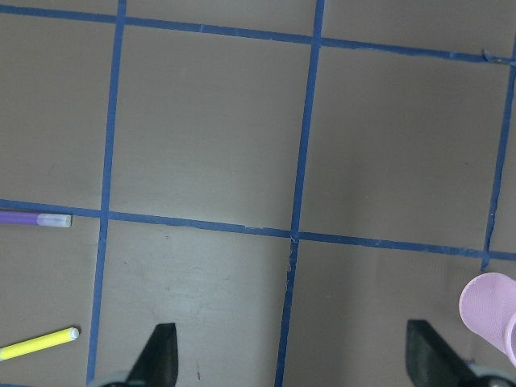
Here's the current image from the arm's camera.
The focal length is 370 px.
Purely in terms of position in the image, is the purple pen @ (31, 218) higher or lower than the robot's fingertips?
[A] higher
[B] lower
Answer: A
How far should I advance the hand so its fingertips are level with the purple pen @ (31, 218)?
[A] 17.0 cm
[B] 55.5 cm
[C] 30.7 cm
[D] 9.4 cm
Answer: C
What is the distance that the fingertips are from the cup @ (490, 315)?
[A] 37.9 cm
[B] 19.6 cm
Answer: A
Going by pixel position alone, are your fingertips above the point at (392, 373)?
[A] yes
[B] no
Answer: A
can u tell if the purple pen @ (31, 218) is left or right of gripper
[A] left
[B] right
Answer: A
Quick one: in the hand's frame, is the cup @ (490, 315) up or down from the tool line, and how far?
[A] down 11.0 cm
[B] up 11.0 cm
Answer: A
